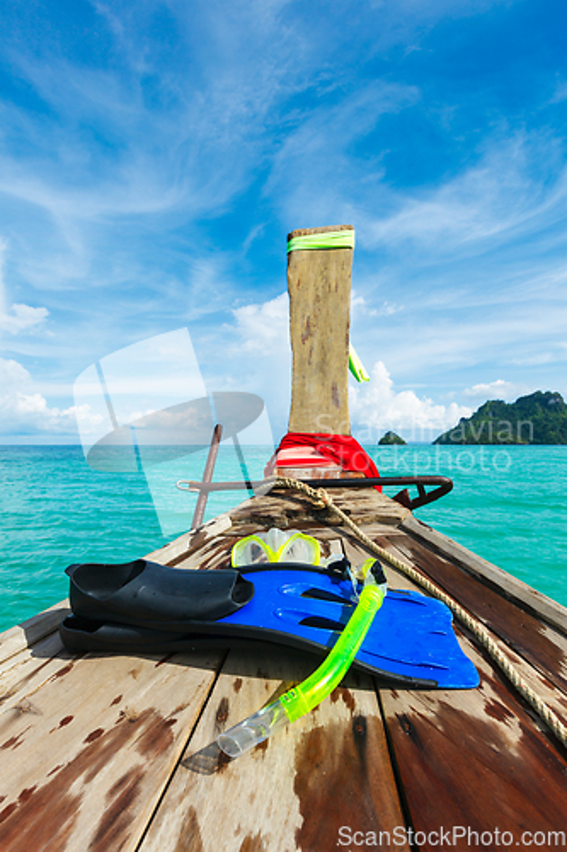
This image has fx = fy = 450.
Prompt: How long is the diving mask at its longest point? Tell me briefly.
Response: Best guess, 18 cm.

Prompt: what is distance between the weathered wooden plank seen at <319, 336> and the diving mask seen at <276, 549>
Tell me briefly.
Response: Roughly 111 cm in a straight line.

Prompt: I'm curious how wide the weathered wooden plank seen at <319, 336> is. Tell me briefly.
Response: Roughly 23 cm.

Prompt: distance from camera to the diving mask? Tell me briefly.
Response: Depth: 94 cm.

